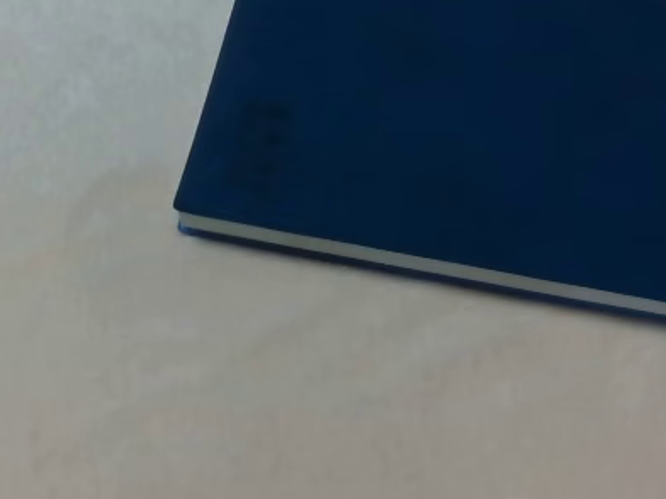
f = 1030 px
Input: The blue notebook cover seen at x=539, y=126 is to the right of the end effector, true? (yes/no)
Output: Yes
